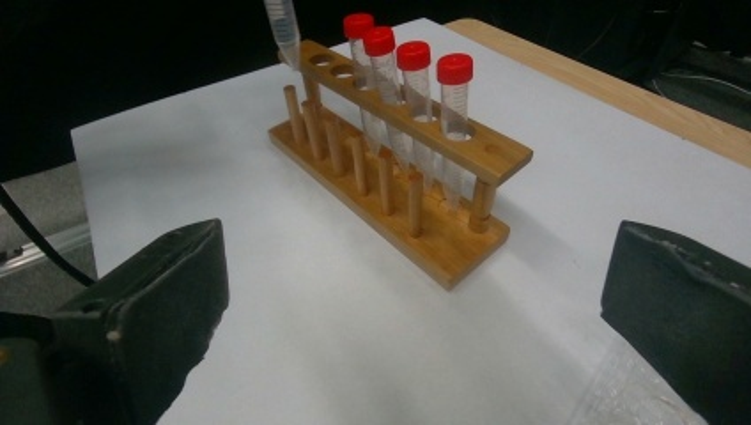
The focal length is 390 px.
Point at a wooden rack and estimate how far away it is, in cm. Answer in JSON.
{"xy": [445, 238], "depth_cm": 27.8}
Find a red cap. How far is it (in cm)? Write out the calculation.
Position in the image: (454, 64)
Edge pixels: (438, 69), (472, 69)
Size in the image = 472 − 438 = 34 px
Actual size ≈ 1.9 cm
Distance from the camera = focal length × actual size / size in the image = 390 × 1.9 / 34 = 21.8 cm
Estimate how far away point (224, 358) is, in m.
0.239
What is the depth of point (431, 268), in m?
0.266
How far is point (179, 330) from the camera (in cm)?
7.1
